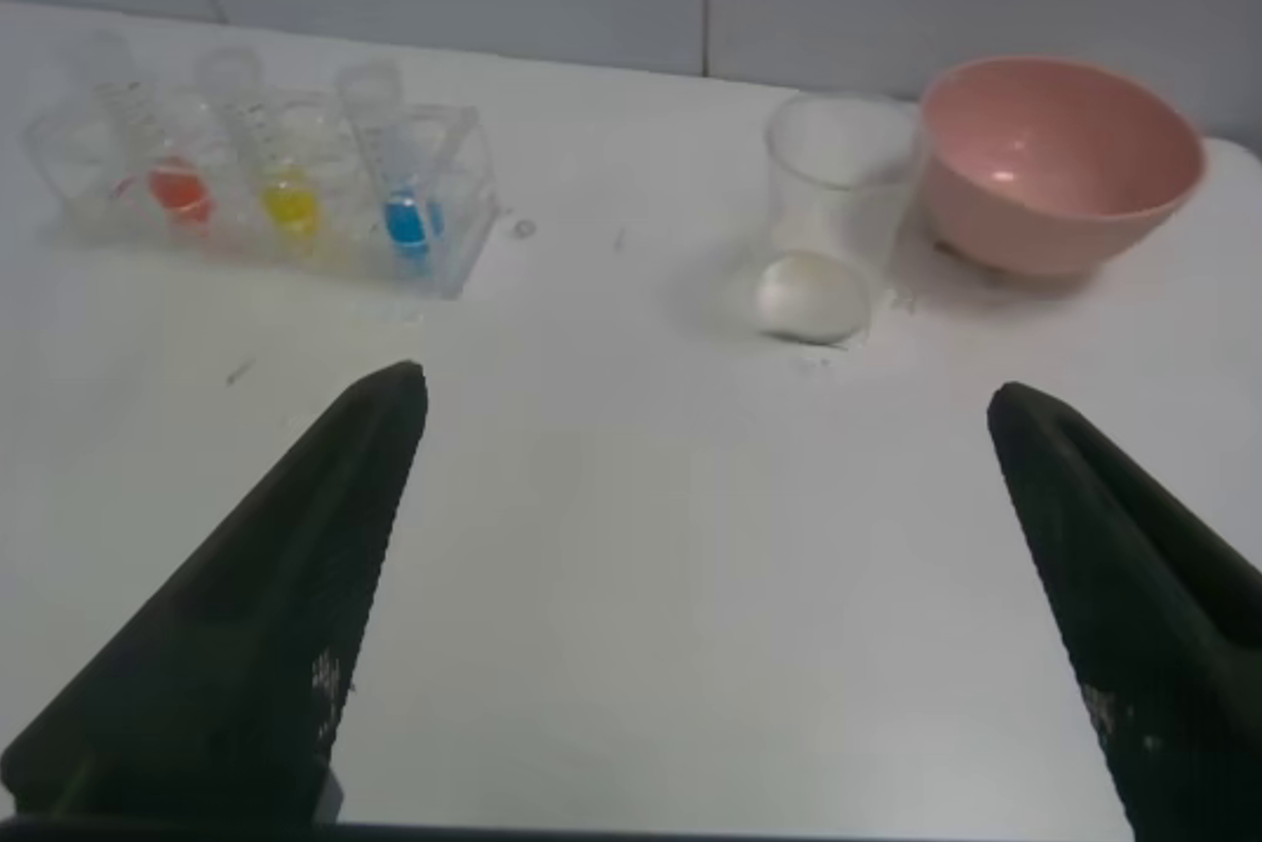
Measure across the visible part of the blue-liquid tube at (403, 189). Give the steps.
Physical size: about 11.0 cm
Endpoints: (362, 65), (430, 268)
Apparent size = sqrt((430 - 362)^2 + (268 - 65)^2) = 214 px
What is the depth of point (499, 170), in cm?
50.8
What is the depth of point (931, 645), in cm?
32.4
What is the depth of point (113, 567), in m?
0.347
